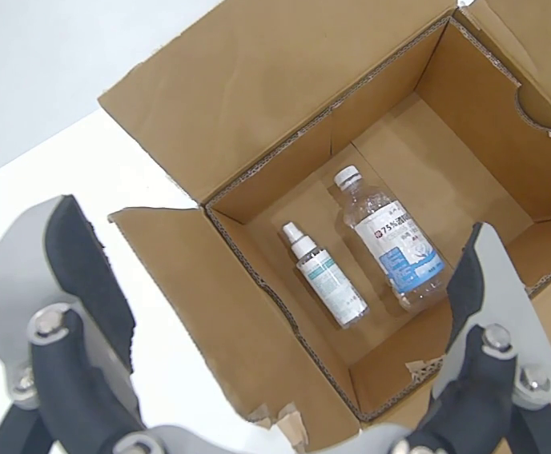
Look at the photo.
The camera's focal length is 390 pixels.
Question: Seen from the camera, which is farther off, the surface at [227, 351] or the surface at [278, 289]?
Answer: The surface at [278, 289].

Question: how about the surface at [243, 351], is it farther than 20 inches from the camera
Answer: No.

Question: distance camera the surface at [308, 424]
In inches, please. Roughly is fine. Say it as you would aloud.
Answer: Ten inches.

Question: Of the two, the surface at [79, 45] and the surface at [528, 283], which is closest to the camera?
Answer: The surface at [528, 283].

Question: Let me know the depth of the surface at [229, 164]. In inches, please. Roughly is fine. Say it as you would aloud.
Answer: Thirteen inches.

